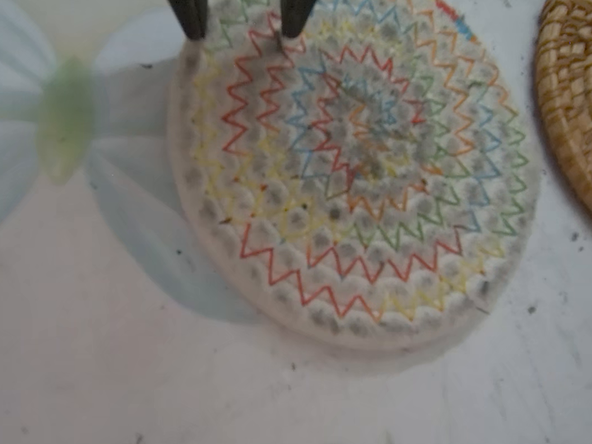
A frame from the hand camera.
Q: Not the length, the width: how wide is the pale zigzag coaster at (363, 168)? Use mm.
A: 107 millimetres
